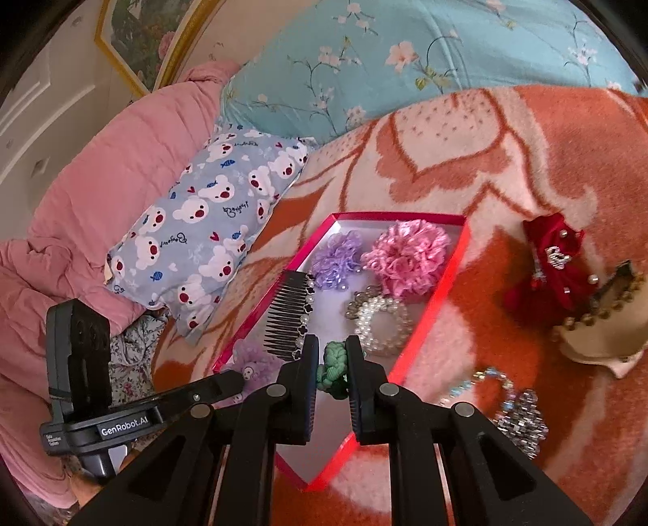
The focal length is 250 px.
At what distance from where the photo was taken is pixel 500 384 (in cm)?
14.1

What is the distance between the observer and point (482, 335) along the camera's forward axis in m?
0.17

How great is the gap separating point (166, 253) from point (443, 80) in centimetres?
61.2

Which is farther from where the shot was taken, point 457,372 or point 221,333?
point 221,333

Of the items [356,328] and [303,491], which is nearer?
[303,491]

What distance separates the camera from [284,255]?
42.3cm

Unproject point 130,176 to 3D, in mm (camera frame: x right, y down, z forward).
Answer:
(-460, -236, 407)

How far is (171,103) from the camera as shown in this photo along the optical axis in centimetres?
47.1

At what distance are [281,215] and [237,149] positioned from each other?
0.640ft

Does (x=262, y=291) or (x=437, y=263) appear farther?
(x=262, y=291)

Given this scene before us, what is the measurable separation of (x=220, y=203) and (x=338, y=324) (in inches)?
14.24

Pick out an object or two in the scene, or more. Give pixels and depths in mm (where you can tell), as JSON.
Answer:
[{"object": "pink-rimmed box", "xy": [438, 298], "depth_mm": 191}, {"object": "purple scrunchie", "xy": [338, 257], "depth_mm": 283}, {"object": "red bow clip", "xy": [555, 263]}, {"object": "black comb", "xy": [290, 312], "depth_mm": 279}, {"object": "green braided hair tie", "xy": [334, 364]}, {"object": "bear-print pillow", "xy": [203, 235], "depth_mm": 433}]

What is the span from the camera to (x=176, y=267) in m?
0.41

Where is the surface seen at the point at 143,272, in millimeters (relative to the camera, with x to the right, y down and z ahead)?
(-373, -10, 401)

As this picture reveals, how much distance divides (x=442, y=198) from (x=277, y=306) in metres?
0.25

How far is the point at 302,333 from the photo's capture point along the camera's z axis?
0.26 metres

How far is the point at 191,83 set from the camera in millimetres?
539

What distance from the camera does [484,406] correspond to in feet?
0.45
